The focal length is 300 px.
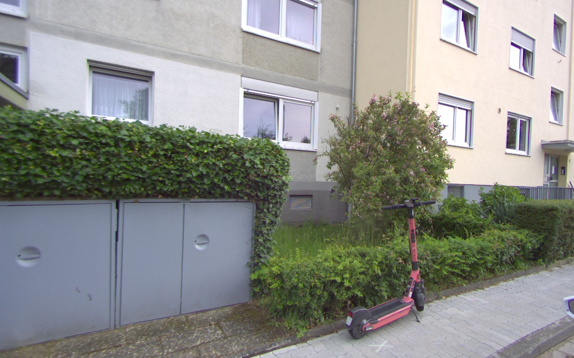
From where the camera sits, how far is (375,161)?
5.59 m

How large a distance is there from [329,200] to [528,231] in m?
4.80

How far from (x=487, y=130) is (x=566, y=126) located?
633 centimetres

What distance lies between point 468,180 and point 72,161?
997 centimetres

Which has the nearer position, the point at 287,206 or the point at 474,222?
the point at 474,222

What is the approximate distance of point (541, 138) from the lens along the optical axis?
464 inches

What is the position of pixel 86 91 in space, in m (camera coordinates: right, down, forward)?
(-4.06, -1.70, 6.05)

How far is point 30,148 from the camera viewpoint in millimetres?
2262

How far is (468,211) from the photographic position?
7043 millimetres

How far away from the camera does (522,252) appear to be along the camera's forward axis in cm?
510

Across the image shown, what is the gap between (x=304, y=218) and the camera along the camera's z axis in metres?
7.76

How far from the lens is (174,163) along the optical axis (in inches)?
107

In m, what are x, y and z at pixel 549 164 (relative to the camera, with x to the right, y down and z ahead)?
(11.16, -0.58, 12.69)

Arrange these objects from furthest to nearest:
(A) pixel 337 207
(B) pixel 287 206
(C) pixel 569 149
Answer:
(C) pixel 569 149 → (A) pixel 337 207 → (B) pixel 287 206

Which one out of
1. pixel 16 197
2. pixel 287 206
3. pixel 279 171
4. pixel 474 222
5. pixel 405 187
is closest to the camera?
pixel 16 197

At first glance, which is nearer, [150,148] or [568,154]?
[150,148]

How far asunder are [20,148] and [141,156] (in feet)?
2.66

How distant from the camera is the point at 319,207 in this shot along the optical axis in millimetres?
8831

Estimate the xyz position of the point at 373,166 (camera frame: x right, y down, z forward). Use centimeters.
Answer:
(166, -23, 570)

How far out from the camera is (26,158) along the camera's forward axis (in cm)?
224

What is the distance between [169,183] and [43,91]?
4728mm

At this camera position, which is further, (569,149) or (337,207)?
(569,149)

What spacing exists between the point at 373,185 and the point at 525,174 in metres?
9.37
